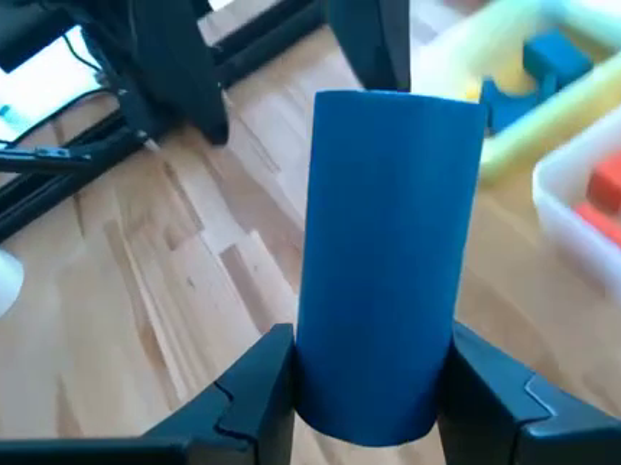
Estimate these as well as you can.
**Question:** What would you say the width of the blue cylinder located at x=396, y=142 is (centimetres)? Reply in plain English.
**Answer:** For the blue cylinder located at x=396, y=142, the width is 2.9cm.

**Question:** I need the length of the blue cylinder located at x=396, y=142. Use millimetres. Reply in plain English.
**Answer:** The longest side of the blue cylinder located at x=396, y=142 is approximately 63mm.

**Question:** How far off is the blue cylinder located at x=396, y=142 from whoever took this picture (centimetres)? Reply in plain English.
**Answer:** The distance from the camera to the blue cylinder located at x=396, y=142 is 7.7cm.

